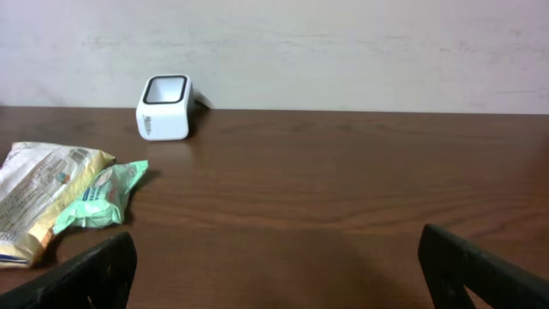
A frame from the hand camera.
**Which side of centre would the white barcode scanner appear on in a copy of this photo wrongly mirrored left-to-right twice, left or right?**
left

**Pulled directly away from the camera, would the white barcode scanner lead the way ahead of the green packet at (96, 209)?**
yes

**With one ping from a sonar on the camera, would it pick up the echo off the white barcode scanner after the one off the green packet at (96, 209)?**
yes

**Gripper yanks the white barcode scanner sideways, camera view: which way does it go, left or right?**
right

